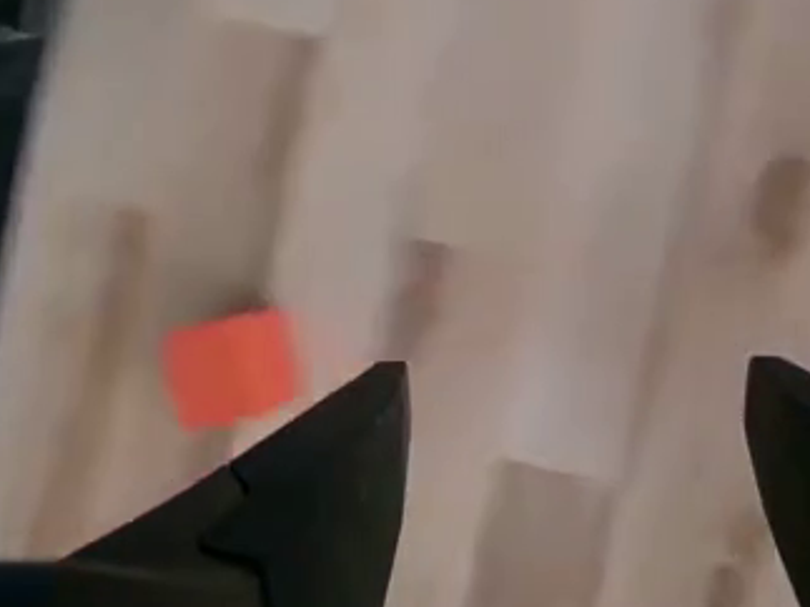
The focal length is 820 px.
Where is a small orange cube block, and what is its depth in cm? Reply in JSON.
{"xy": [234, 380], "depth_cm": 24.0}
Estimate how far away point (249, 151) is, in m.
0.268
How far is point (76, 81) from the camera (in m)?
0.273
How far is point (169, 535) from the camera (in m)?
0.063
